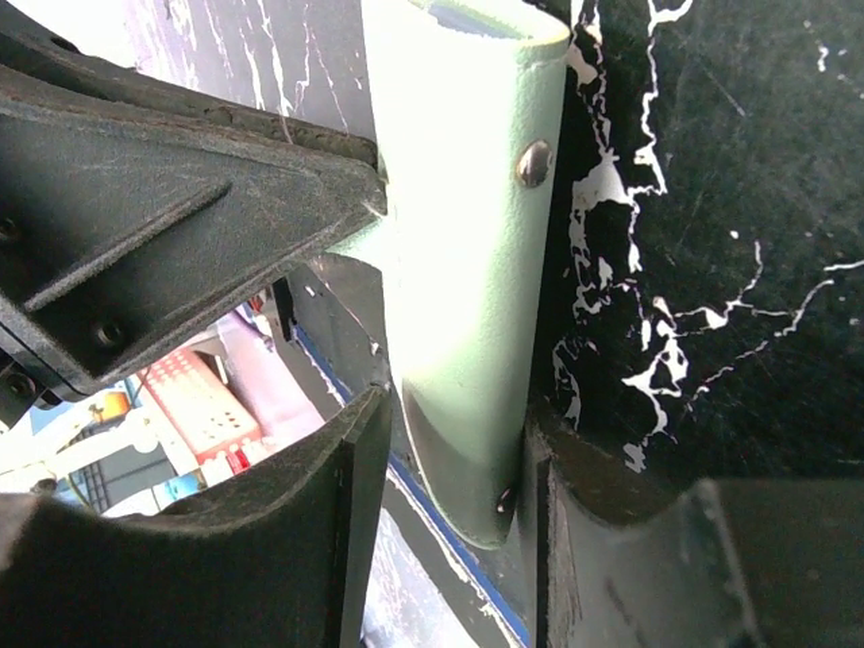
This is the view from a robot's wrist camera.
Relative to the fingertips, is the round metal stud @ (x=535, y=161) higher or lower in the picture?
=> higher
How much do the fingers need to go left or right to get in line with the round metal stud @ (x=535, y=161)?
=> right by 17 millimetres
